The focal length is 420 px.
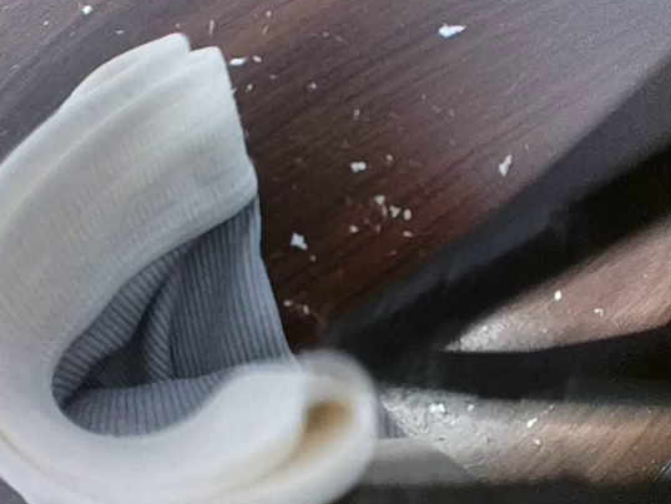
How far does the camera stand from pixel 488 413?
0.11 meters

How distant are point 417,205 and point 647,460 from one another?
136 millimetres

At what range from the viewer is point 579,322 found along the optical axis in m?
0.11

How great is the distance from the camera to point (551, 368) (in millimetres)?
66

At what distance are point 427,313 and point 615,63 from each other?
0.424ft

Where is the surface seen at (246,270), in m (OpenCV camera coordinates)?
(-0.020, 0.004, 0.094)

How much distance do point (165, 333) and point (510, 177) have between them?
98mm

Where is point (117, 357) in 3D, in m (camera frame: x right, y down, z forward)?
(-0.046, 0.022, 0.079)

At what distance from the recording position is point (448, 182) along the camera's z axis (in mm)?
107

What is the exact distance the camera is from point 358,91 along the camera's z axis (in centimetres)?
10.5

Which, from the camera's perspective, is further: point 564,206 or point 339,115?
point 339,115

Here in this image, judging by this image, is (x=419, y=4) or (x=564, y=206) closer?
(x=564, y=206)

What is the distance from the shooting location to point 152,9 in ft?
0.32

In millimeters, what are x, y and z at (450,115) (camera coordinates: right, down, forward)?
(31, -38, 108)

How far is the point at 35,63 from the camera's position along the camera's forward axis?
0.305ft

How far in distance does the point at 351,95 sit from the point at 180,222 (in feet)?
0.18

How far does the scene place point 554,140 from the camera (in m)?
0.11

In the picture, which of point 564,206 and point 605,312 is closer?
point 564,206

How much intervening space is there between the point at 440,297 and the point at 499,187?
0.06m

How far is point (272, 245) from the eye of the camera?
3.96 inches

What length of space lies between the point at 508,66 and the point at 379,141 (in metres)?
0.05
